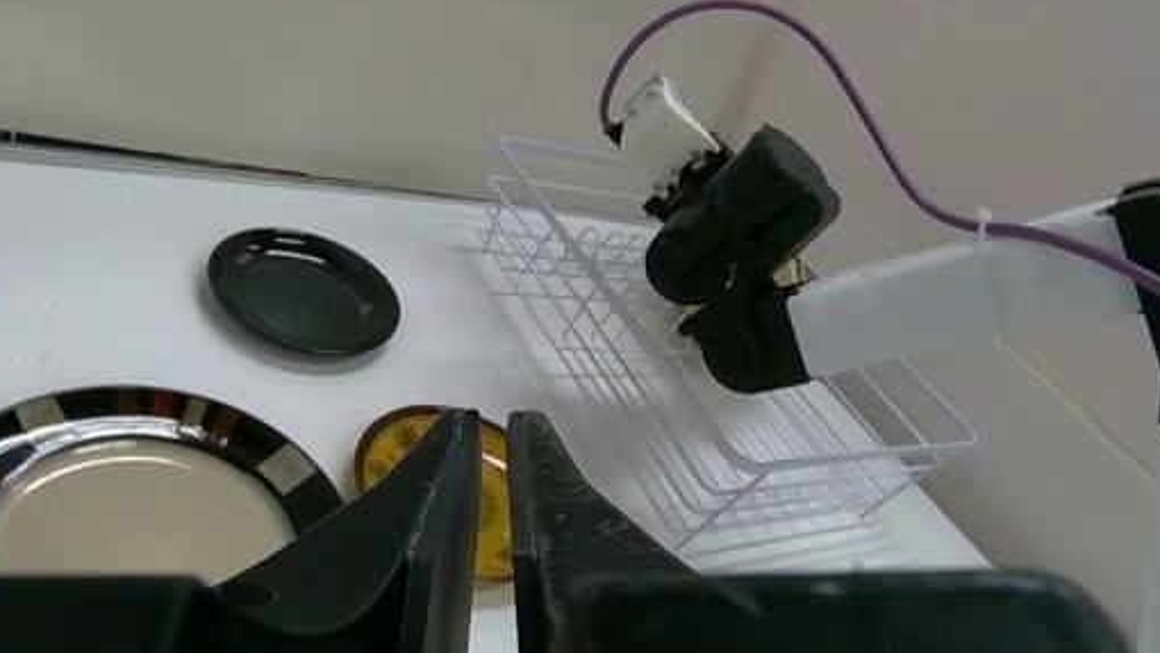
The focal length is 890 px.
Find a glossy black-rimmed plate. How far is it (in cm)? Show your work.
Position in the image: (299, 290)
Edge pixels: (210, 261), (396, 323)
Size in pixels = √((396 - 210)² + (323 - 261)²) = 196 px
Real size ≈ 14.6 cm
Depth = focal length · real size / size in pixels = 890 · 14.6 / 196 = 66.3 cm
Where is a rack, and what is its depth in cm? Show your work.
Position in the image: (678, 437)
Edge pixels: (481, 237), (874, 516)
Size in pixels = √((874 - 481)² + (516 - 237)²) = 482 px
Real size ≈ 45.2 cm
Depth = focal length · real size / size in pixels = 890 · 45.2 / 482 = 83.5 cm
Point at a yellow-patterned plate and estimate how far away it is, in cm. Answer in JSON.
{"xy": [394, 426], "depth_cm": 61.1}
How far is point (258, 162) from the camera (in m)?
0.841
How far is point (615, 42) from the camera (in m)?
0.959
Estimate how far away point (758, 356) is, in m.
0.545
